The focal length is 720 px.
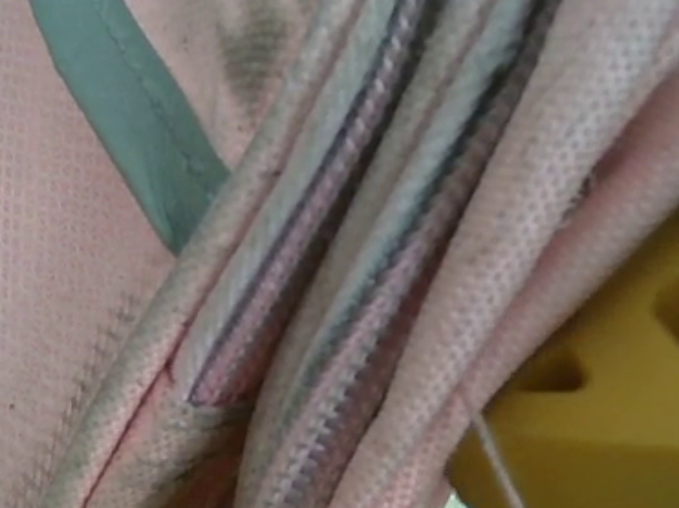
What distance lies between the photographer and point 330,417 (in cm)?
6.5

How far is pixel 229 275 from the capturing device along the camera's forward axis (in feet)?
0.230

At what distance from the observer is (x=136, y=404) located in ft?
0.242

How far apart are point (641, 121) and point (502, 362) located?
0.023 m

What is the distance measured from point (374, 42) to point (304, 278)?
0.023 meters

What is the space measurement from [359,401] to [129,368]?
2.5cm

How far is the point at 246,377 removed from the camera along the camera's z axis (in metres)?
0.073

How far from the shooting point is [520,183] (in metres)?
0.058

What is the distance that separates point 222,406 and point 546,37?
46 mm

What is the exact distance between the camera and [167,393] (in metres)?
0.073

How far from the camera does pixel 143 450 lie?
0.242 ft

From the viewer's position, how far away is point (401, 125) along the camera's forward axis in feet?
0.215

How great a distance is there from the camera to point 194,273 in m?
0.072

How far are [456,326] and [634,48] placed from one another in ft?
0.081

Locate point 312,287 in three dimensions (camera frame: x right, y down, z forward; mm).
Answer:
(-3, 3, 70)

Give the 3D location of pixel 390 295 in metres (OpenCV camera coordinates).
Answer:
(0.004, 0.004, 0.064)

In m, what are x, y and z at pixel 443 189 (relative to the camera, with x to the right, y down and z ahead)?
(0.009, -0.005, 0.063)

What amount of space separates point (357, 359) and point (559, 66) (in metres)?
0.029
